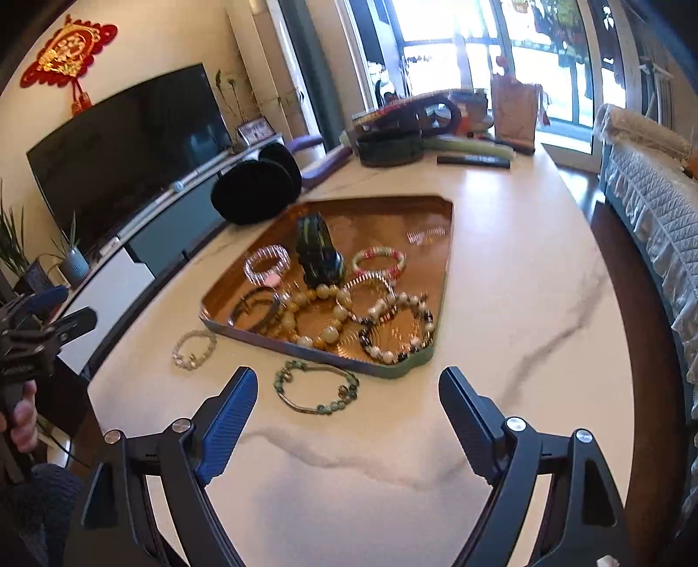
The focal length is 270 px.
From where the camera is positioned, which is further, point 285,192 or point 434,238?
point 285,192

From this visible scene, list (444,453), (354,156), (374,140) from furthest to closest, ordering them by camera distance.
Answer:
(354,156) → (374,140) → (444,453)

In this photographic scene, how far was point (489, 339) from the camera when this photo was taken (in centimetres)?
18.5

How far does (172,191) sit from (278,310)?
127.4cm

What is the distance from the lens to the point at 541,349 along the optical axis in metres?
0.164

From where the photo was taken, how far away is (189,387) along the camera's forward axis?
0.710 ft

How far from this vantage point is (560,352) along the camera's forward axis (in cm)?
15.6

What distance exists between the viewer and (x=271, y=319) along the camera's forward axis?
244mm

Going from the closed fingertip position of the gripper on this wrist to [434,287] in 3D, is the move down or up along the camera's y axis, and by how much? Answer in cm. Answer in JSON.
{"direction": "up", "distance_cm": 4.4}

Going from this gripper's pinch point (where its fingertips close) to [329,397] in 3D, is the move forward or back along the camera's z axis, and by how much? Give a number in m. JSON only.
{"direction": "forward", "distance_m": 0.056}

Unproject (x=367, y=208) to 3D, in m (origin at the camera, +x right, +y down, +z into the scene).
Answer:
(0.028, -0.125, 0.368)

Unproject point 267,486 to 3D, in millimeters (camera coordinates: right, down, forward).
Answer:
(-54, 128, 142)

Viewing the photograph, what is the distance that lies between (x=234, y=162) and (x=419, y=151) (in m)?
1.172

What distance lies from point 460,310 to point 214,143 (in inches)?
63.61

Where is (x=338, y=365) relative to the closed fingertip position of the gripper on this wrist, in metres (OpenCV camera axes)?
(-0.008, 0.016, 0.069)

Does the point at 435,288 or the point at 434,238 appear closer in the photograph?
the point at 435,288

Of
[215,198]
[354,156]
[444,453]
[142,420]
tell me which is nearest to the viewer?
[444,453]

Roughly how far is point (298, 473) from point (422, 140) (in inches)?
23.45

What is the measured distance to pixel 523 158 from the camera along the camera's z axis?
43.1cm

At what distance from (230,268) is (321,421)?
231mm

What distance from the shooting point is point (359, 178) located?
479mm

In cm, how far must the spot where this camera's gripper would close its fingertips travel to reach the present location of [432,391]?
7.6

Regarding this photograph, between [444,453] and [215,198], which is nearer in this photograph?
[444,453]

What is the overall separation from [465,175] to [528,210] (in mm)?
151

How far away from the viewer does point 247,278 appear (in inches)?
12.53

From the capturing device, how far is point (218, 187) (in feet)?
1.182

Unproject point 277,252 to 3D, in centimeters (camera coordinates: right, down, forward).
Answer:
(-9.1, -5.7, 33.6)
